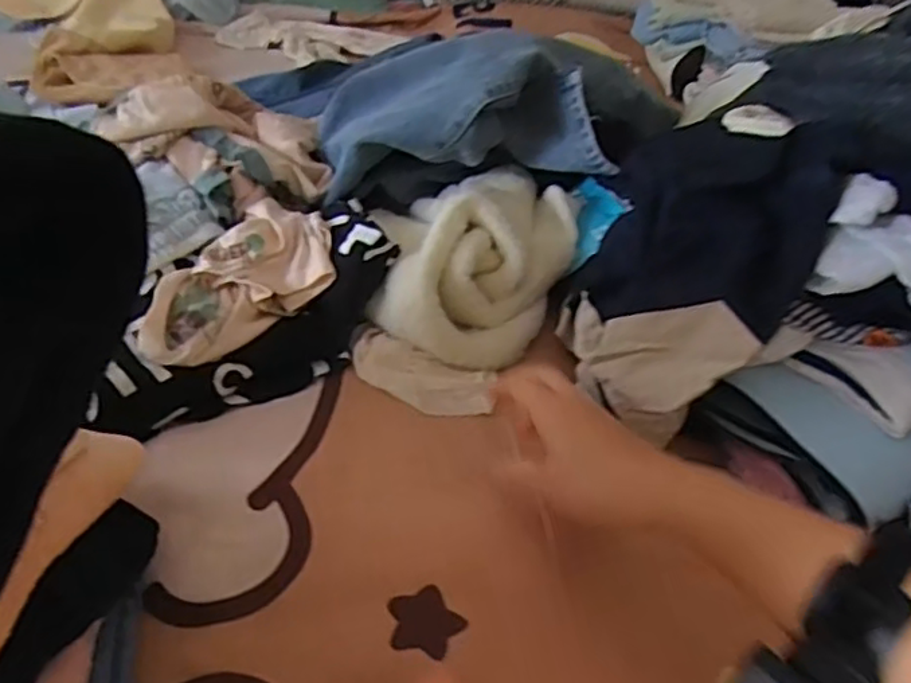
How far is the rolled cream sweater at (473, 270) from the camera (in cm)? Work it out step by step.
Endpoints: (370, 216), (575, 216)
Physical span ≈ 18.4 cm
Apparent span = 575 − 370 = 205 px
Focal length ≈ 750 px
Depth = focal length × physical span / apparent span = 750 × 18.4 / 205 = 67.3 cm
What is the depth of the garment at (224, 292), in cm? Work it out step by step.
Endpoints: (147, 360), (323, 219)
Physical span ≈ 17.5 cm
Apparent span = √((323 − 147)² + (360 − 219)²) = 226 px
Depth = focal length × physical span / apparent span = 750 × 17.5 / 226 = 58.1 cm
